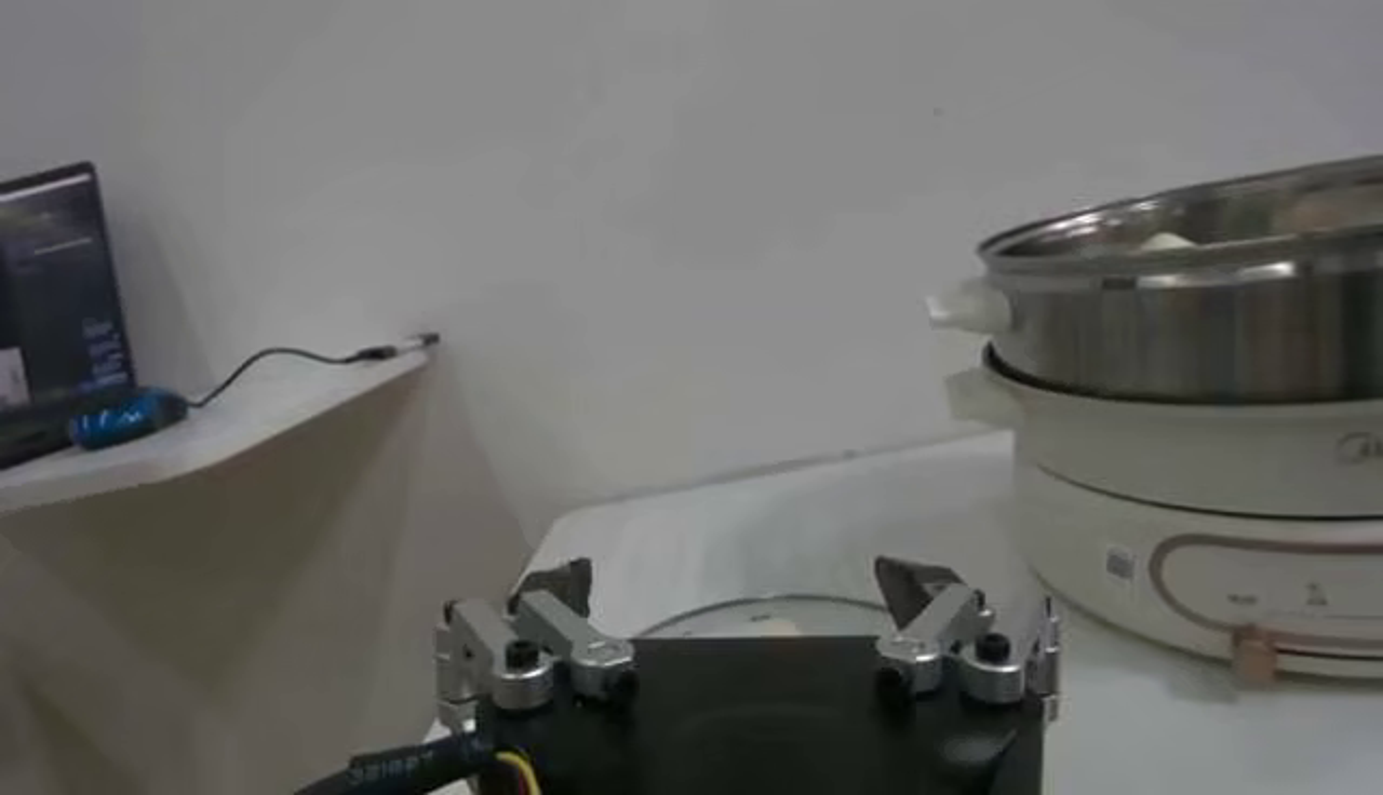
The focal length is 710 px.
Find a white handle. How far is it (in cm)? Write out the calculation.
Position in the image: (973, 307)
Edges: (928, 306), (1010, 306)
Span in pixels = 1010 - 928 = 82 px
Actual span: about 4.9 cm
Distance = focal length * actual span / span in pixels = 710 * 4.9 / 82 = 42.4 cm
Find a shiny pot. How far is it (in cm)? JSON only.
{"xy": [1193, 294], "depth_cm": 30.9}
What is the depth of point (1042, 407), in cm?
39.8
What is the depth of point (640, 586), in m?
0.582
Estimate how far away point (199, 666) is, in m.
0.898
